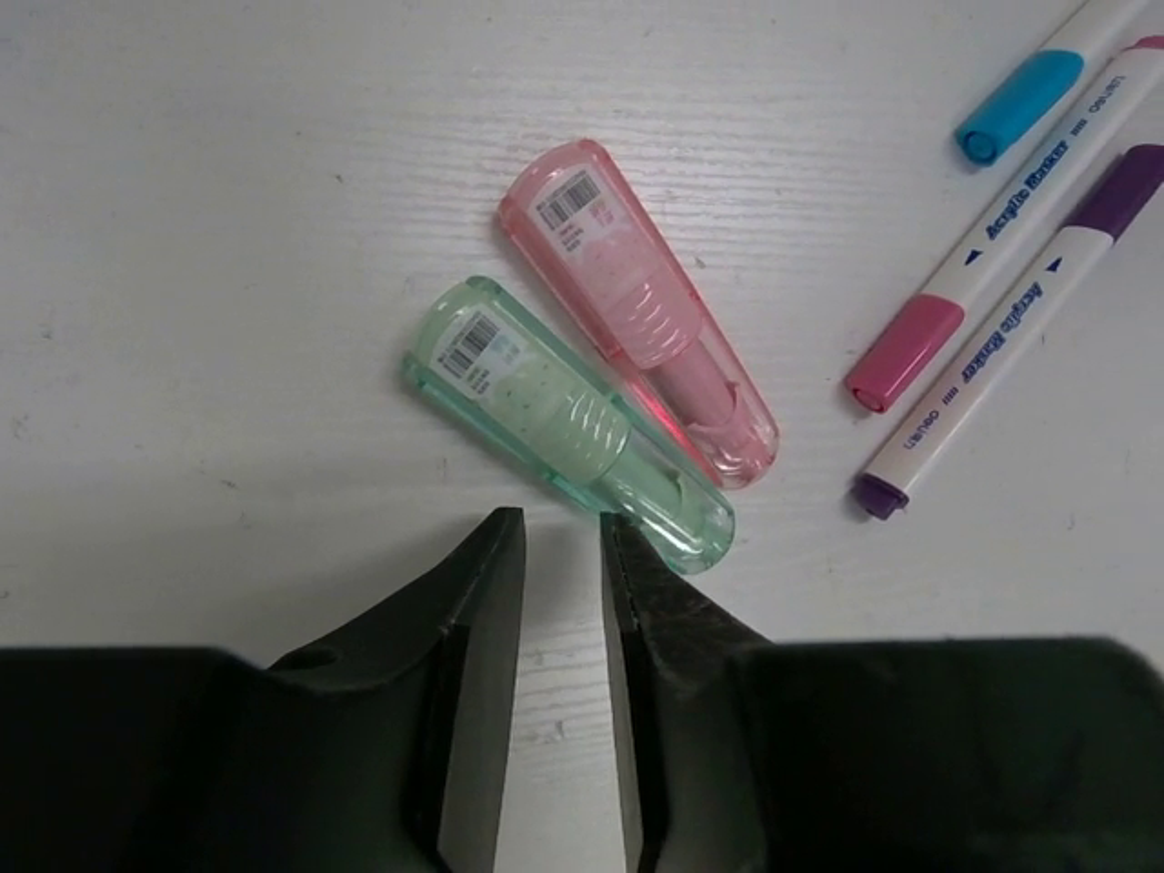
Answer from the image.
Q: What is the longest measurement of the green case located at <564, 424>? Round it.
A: 8 centimetres
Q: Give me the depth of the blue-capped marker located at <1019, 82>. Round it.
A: 17 centimetres
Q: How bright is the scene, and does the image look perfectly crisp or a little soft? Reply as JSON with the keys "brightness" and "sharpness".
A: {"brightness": "somewhat dim", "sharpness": "a little soft"}
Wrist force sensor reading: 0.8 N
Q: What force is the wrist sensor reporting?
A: 0.8 N
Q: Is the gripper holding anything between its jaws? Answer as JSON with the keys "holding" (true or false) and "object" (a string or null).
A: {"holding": false, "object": null}
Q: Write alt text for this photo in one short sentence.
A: A black gripper above a pale surface with a pink and a green translucent case and three markers.
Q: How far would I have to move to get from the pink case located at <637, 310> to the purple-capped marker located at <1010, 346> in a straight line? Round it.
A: 10 centimetres
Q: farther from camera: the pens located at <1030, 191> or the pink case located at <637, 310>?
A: the pens
